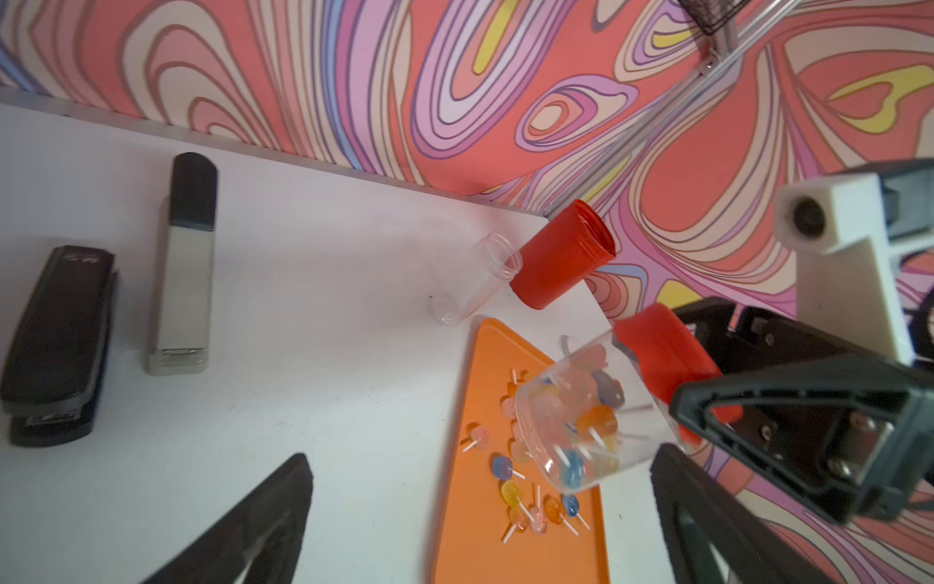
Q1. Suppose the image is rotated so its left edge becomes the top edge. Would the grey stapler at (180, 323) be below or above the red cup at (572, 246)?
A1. above

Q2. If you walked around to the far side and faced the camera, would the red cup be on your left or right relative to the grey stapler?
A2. left

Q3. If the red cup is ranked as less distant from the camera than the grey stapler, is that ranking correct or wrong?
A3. wrong

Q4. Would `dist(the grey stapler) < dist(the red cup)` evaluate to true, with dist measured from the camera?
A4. yes

